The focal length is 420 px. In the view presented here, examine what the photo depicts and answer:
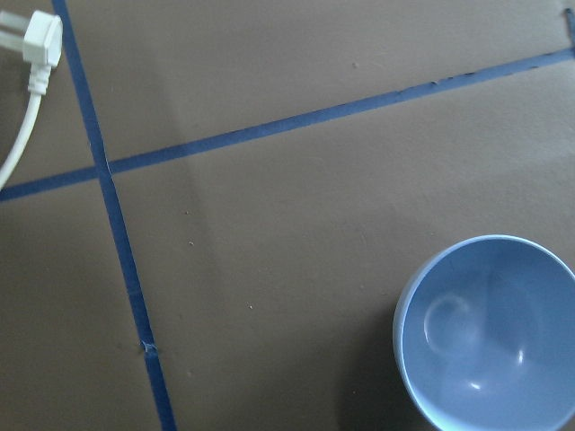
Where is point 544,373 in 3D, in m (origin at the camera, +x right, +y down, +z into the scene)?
(0.177, 0.107, 0.286)

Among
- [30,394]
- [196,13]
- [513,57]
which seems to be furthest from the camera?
[513,57]

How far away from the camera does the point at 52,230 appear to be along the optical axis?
0.974ft

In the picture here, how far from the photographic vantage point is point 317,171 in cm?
31.9

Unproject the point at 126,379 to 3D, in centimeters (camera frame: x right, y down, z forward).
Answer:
(-11.3, 11.3, 29.2)

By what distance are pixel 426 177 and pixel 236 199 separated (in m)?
0.15

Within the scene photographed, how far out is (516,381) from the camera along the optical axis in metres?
0.29

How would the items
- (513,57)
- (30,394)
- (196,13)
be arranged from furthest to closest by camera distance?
(513,57) → (196,13) → (30,394)

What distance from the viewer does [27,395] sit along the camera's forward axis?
285mm

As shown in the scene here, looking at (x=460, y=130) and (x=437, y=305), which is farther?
(x=460, y=130)

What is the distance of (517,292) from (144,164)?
28.5 centimetres

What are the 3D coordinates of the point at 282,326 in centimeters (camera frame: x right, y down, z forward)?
(-0.4, 7.9, 30.6)

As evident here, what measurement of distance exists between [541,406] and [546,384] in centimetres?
1.5

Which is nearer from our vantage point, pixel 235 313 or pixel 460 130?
pixel 235 313

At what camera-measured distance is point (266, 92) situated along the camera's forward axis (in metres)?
0.32

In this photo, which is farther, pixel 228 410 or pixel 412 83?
pixel 412 83

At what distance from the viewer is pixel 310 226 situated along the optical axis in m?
0.32

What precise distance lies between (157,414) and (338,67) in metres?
0.29

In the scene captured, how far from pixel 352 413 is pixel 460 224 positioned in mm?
164

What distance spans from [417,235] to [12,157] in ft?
0.98

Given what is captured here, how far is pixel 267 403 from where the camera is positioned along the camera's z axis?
299mm

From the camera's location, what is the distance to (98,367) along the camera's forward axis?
11.45 inches

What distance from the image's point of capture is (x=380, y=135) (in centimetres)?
32.6
